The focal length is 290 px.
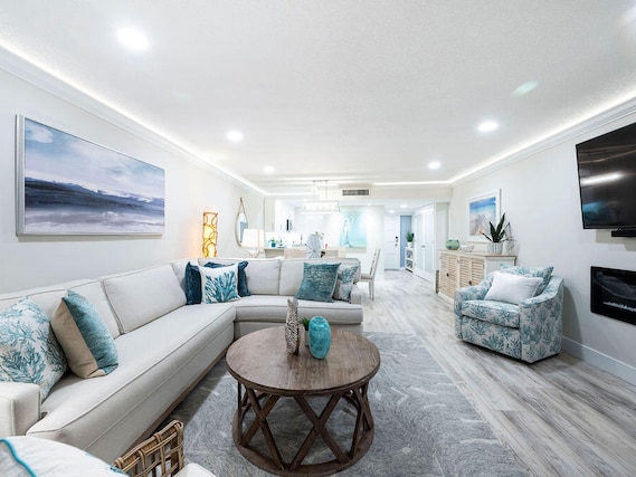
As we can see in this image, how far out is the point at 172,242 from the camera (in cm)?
361

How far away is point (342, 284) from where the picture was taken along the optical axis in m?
3.36

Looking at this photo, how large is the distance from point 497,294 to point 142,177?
4.18 meters

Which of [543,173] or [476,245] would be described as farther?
[476,245]

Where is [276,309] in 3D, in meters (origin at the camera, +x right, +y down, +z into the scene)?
(-0.45, 0.75, 3.01)

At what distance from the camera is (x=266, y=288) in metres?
3.56

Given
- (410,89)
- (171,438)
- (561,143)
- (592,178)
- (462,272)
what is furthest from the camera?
(462,272)

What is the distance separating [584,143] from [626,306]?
60.0 inches

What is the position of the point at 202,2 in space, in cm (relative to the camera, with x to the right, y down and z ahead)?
(-60, -122, 145)

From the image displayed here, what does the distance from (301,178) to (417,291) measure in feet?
12.0

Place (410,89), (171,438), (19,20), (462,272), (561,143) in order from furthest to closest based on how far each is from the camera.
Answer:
1. (462,272)
2. (561,143)
3. (410,89)
4. (19,20)
5. (171,438)

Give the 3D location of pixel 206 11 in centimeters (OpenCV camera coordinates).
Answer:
(-60, -122, 151)

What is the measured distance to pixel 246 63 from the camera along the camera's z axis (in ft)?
6.45

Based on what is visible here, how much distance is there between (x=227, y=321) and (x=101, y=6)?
2.45 meters

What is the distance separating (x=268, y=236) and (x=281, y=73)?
4.58m

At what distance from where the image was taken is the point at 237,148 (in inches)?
150

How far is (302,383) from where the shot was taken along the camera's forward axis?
1511 millimetres

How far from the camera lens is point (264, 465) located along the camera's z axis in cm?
154

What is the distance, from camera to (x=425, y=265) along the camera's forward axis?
849 centimetres

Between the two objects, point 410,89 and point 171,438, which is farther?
point 410,89

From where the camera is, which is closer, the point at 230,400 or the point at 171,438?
the point at 171,438

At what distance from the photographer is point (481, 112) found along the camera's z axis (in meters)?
2.81

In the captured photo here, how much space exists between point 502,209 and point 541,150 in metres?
1.05
